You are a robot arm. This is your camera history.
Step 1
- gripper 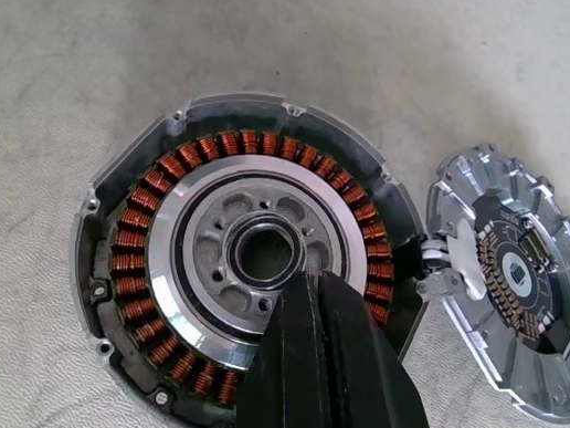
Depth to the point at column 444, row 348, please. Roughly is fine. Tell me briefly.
14 cm.
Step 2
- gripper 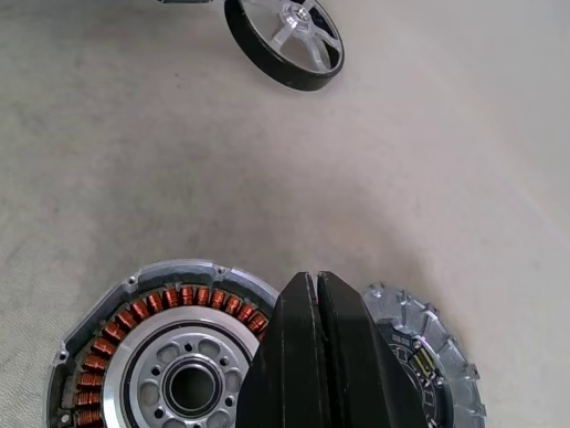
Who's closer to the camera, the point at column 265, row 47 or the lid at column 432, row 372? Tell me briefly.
The nearer one is the lid at column 432, row 372.
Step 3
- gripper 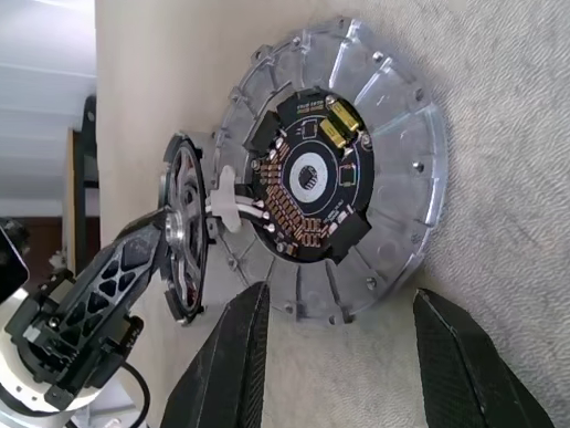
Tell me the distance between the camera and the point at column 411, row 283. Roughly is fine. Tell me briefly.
11 cm, roughly.
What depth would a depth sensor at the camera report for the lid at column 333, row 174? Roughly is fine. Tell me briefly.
Its depth is about 13 cm.
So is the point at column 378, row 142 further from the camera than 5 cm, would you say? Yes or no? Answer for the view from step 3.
yes
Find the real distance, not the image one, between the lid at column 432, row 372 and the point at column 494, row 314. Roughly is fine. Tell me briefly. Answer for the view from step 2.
~6 cm
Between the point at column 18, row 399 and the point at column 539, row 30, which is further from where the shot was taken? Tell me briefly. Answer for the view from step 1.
The point at column 539, row 30 is further away.
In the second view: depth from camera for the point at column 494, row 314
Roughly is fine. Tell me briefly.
It's roughly 24 cm from the lens.
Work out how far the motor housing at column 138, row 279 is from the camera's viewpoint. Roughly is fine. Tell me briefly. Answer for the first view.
Around 10 cm.
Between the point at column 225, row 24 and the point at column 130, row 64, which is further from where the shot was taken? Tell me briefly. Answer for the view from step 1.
My answer is the point at column 225, row 24.
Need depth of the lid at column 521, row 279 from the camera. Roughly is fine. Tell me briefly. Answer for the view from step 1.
The depth is 15 cm.
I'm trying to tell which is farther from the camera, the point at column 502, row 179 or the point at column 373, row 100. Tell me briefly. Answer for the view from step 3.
The point at column 373, row 100, it's more distant.
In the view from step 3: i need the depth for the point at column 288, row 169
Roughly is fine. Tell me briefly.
The point at column 288, row 169 sits about 14 cm away.
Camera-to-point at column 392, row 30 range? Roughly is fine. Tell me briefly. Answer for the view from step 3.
Roughly 12 cm.
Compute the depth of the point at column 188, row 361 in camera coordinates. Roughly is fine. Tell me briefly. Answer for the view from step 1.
That's 10 cm.
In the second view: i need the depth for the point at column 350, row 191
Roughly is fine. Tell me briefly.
Approximately 25 cm.
